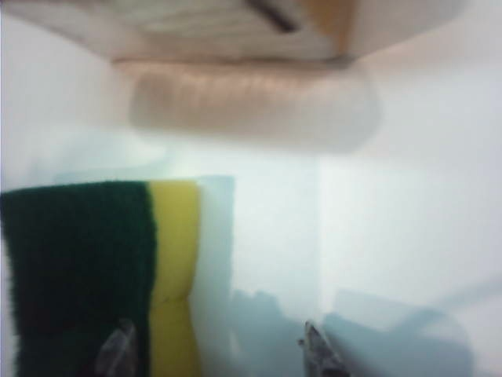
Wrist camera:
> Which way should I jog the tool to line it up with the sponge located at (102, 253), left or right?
Left
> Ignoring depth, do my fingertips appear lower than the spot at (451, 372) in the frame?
No
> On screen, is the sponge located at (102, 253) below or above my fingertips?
Above
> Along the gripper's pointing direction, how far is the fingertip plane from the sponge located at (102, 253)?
25 mm
